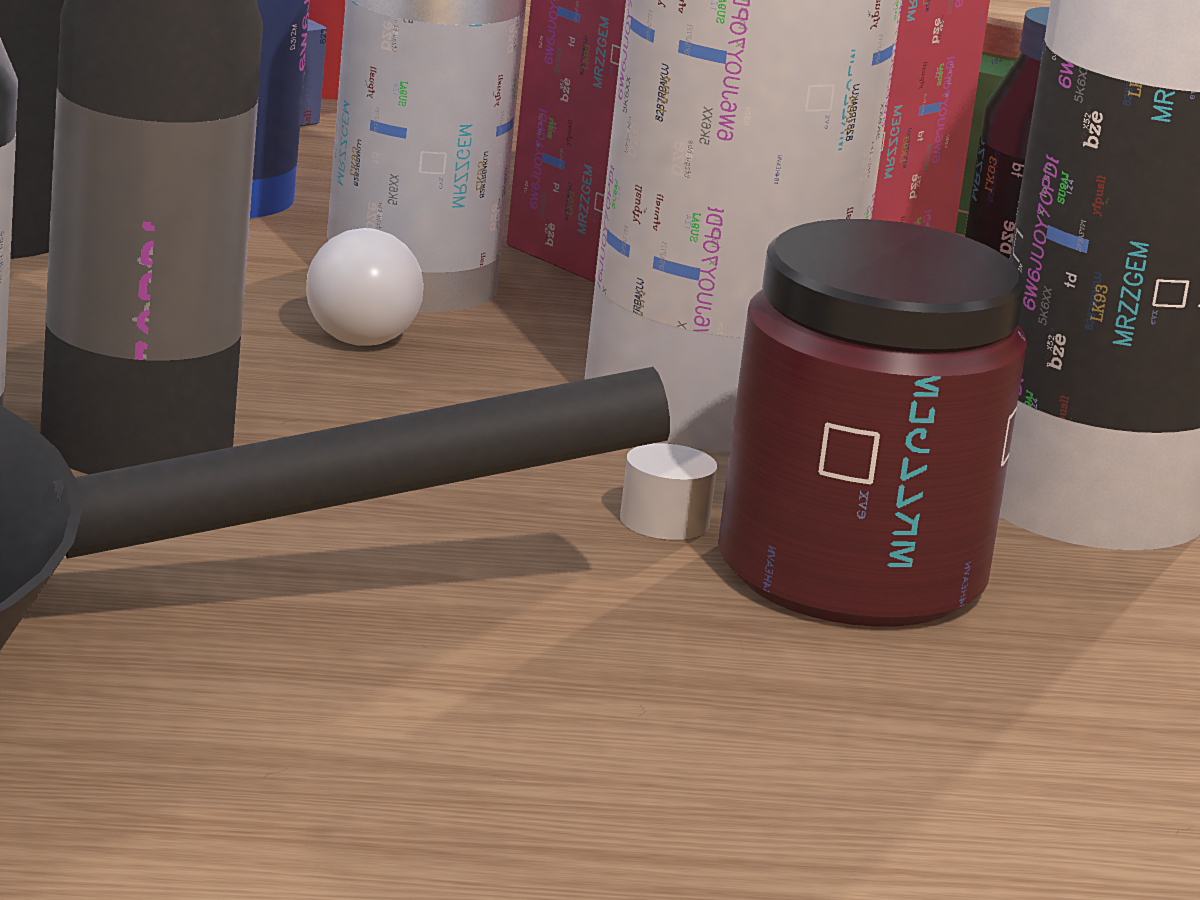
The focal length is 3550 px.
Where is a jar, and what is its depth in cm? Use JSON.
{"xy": [873, 422], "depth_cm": 101.2}
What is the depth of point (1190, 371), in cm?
109.7
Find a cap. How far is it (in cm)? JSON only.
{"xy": [668, 491], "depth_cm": 107.9}
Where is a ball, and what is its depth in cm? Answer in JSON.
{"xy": [364, 287], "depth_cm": 118.7}
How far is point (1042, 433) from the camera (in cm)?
111.0
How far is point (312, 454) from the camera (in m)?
0.978
